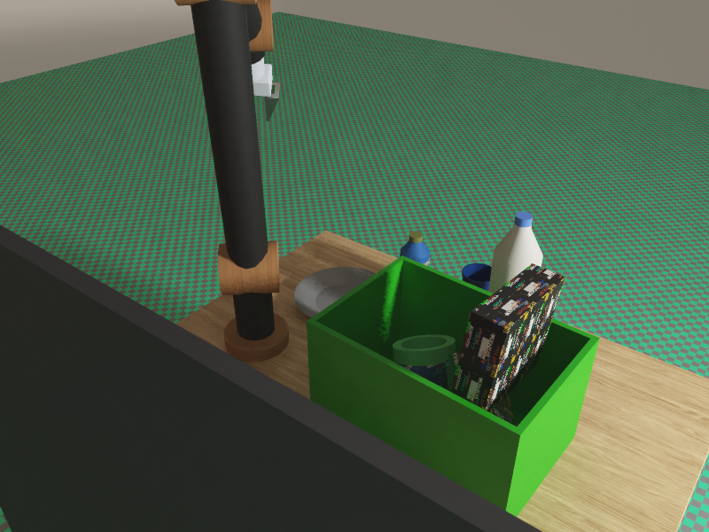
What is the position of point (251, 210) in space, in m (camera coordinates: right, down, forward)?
(-0.177, -0.095, 1.139)

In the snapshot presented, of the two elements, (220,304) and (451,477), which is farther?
(220,304)

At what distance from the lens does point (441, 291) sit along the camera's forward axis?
1.193 meters

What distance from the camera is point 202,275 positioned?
275.8cm

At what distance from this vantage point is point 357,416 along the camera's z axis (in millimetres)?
1086

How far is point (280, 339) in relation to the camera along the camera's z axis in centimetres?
132.1

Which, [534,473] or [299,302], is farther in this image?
[299,302]

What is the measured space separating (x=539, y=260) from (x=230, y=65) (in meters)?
0.627

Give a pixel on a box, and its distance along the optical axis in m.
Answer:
(506, 336), 0.873 m

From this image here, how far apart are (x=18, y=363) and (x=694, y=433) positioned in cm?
107.3

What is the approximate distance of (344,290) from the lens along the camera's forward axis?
151.6cm

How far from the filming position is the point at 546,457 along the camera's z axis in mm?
1030

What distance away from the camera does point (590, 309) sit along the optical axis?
2.558 metres

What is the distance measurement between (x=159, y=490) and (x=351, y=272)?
0.926 metres

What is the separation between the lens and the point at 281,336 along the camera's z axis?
132.7 centimetres

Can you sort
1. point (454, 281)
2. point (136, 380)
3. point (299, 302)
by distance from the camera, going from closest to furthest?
1. point (136, 380)
2. point (454, 281)
3. point (299, 302)

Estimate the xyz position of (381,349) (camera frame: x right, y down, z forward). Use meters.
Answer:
(0.052, 0.161, 1.280)

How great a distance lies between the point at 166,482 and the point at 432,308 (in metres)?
0.675
